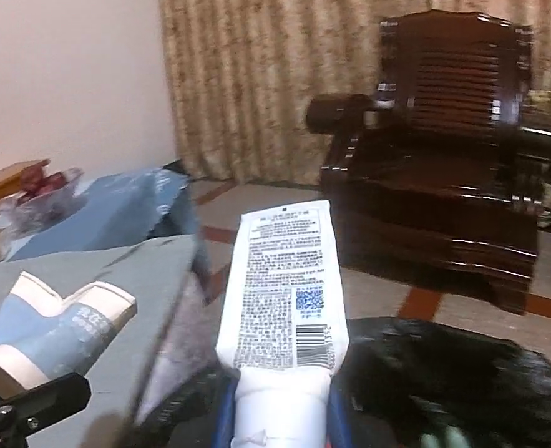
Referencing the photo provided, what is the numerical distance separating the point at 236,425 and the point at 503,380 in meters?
0.245

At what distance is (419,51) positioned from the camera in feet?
5.071

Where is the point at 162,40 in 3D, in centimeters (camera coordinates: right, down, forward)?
(-79.7, -134.7, 246.6)

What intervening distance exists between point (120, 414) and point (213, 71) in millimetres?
2421

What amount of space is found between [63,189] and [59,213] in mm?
70

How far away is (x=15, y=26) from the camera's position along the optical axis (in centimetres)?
152.8

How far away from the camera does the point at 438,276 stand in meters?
1.297

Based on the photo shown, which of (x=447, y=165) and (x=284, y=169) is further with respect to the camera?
(x=284, y=169)

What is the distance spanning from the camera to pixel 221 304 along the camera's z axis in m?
1.292

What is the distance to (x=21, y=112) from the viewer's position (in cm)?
168.4

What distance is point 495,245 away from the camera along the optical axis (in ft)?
3.443

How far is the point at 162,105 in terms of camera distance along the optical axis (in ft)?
8.469

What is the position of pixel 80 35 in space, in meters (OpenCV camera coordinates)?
(-1.157, -1.191, 1.911)

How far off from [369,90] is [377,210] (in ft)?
3.114

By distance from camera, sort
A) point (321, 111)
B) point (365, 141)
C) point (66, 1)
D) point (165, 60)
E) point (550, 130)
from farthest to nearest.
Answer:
point (165, 60) > point (66, 1) > point (365, 141) > point (321, 111) > point (550, 130)

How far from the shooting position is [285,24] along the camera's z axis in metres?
2.021

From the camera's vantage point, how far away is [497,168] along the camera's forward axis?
1.340 m

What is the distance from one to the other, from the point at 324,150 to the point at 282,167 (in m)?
0.305

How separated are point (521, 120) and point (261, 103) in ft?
5.361

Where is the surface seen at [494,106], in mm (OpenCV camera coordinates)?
(920, -542, 1404)

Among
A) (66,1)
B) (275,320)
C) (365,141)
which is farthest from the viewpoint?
(66,1)

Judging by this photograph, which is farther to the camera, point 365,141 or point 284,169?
point 284,169

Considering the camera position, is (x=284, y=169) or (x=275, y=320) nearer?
(x=275, y=320)
